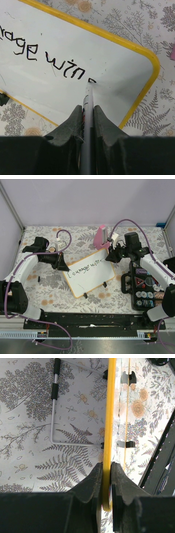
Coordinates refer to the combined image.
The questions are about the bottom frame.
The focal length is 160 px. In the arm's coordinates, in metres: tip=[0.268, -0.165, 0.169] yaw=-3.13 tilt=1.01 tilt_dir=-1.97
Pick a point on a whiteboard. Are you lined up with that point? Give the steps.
Whiteboard: pixel (109, 409)
Spot straight below the gripper: (62, 458)
Error right in the image ~ -0.013 m (measured parallel to the ground, though from here the point appears right of the landing spot)
Error up in the image ~ 0.048 m
Image right, in the arm's axes = (cos(yaw), sin(yaw)) = (cos(-3.13), sin(-3.13)) = (-1.000, -0.012)
Image up, in the arm's axes = (-sin(yaw), cos(yaw)) = (0.012, -1.000)
Move = error right * image right + error up * image up = -0.013 * (-1.000, -0.012) + 0.048 * (0.012, -1.000) = (0.014, -0.048) m
Target = tip + move = (0.268, -0.165) + (0.014, -0.048) = (0.282, -0.213) m
Distance to move = sqrt(0.014**2 + (-0.048)**2) = 0.050 m
Lined up (within 0.02 m)? 0.050 >= 0.02, so no
